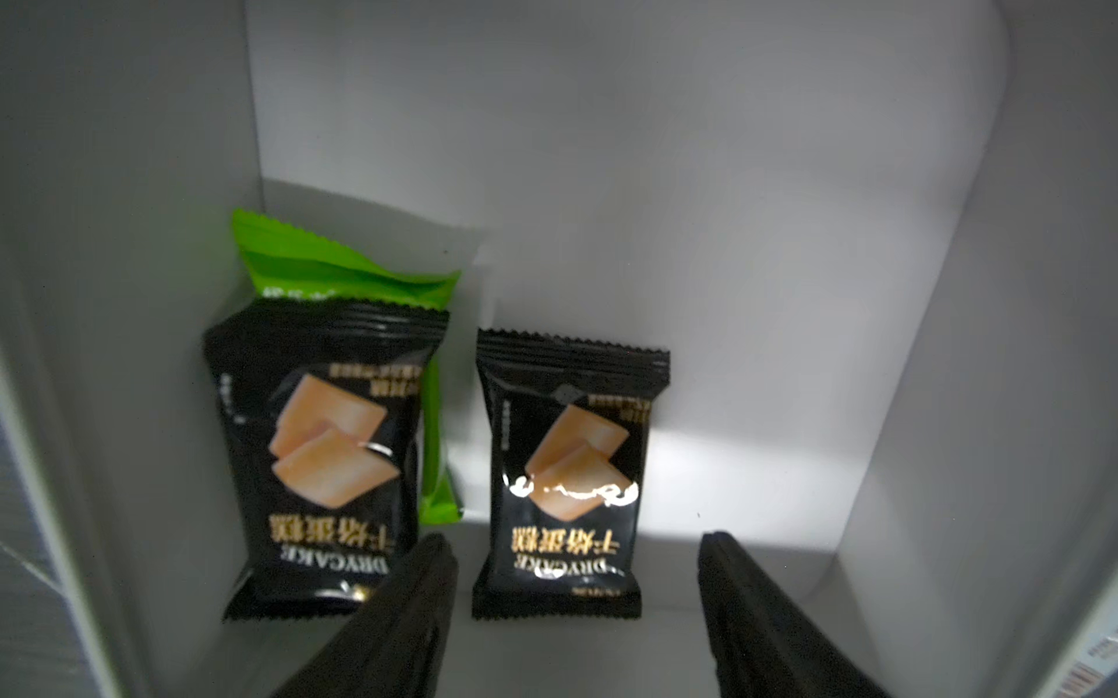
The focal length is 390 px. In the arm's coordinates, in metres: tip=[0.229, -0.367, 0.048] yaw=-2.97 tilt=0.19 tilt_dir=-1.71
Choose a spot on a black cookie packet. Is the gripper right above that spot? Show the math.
Black cookie packet: pixel (566, 477)
Spot straight below the gripper: (559, 510)
Offset right in the picture ≈ 0.003 m
Offset up in the picture ≈ 0.010 m
Picture right, in the arm's axes = (cos(yaw), sin(yaw)) = (cos(-2.97), sin(-2.97)) = (-0.985, -0.171)
Picture up, in the arm's axes = (-sin(yaw), cos(yaw)) = (0.171, -0.985)
Move = offset right × picture right + offset up × picture up = 0.003 × (-0.985, -0.171) + 0.010 × (0.171, -0.985) = (-0.001, -0.010) m
Target = tip + move = (0.229, -0.367) + (-0.001, -0.010) = (0.228, -0.377) m
Length of the move = √((-0.001)² + (-0.010)²) = 0.010 m
Lined up (within 0.02 m)? 0.010 < 0.02, so yes
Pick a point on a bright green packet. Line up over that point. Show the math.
Bright green packet: pixel (339, 266)
Spot straight below the gripper: (559, 510)
Offset right in the picture ≈ -0.053 m
Offset up in the picture ≈ 0.065 m
Picture right, in the arm's axes = (cos(yaw), sin(yaw)) = (cos(-2.97), sin(-2.97)) = (-0.985, -0.171)
Picture up, in the arm's axes = (-sin(yaw), cos(yaw)) = (0.171, -0.985)
Move = offset right × picture right + offset up × picture up = -0.053 × (-0.985, -0.171) + 0.065 × (0.171, -0.985) = (0.063, -0.055) m
Target = tip + move = (0.229, -0.367) + (0.063, -0.055) = (0.292, -0.422) m
Length of the move = √(0.063² + (-0.055)²) = 0.084 m
Lined up before the move (within 0.02 m)? 0.084 ≥ 0.02, so no
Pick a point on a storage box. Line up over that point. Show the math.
Storage box: pixel (756, 302)
Spot straight below the gripper: (559, 510)
Offset right in the picture ≈ 0.057 m
Offset up in the picture ≈ 0.054 m
Picture right, in the arm's axes = (cos(yaw), sin(yaw)) = (cos(-2.97), sin(-2.97)) = (-0.985, -0.171)
Picture up, in the arm's axes = (-sin(yaw), cos(yaw)) = (0.171, -0.985)
Move = offset right × picture right + offset up × picture up = 0.057 × (-0.985, -0.171) + 0.054 × (0.171, -0.985) = (-0.047, -0.063) m
Target = tip + move = (0.229, -0.367) + (-0.047, -0.063) = (0.182, -0.430) m
Length of the move = √((-0.047)² + (-0.063)²) = 0.079 m
Lined up before the move (within 0.02 m)? 0.079 ≥ 0.02, so no
